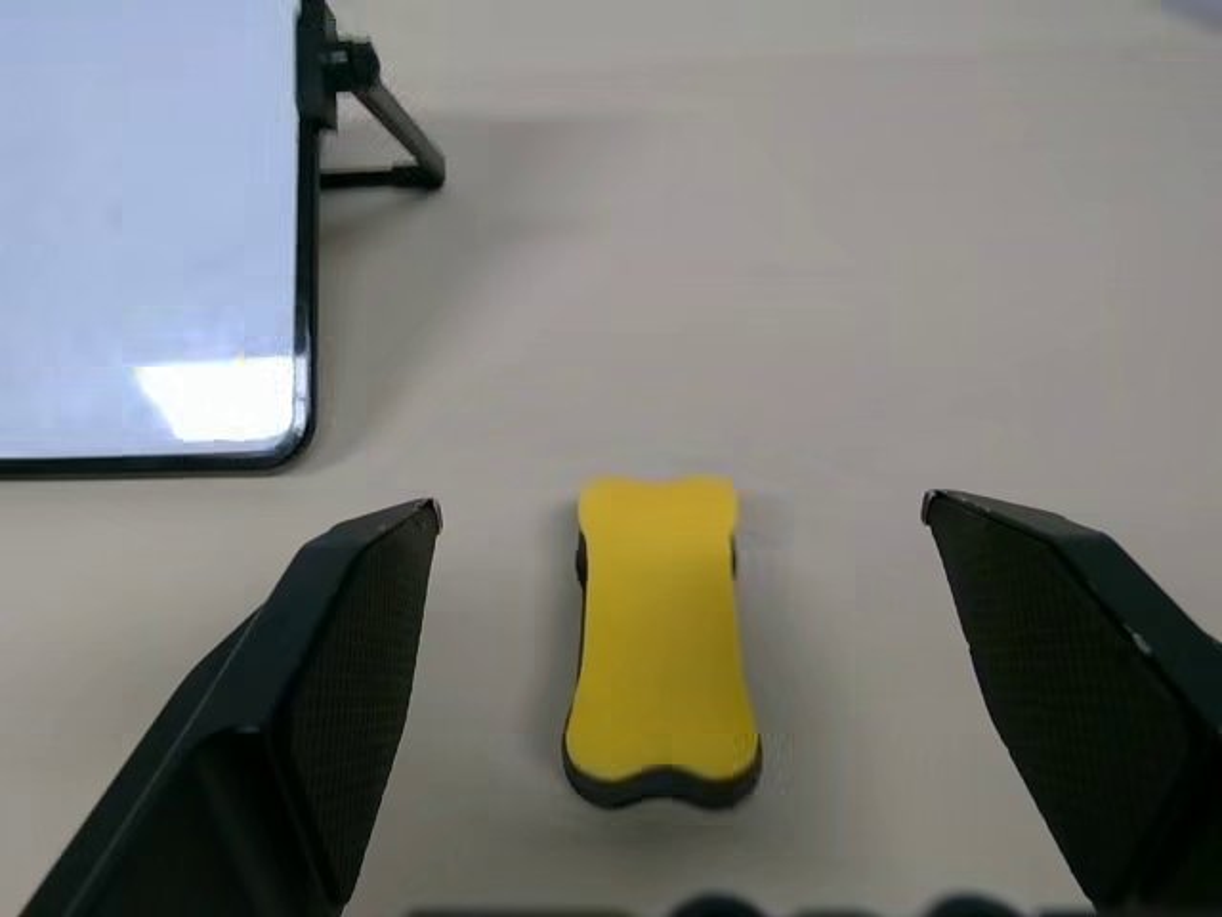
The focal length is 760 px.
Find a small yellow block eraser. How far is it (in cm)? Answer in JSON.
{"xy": [663, 633], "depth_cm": 16.0}
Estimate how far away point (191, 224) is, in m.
0.20
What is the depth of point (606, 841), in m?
0.16
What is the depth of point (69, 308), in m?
0.20
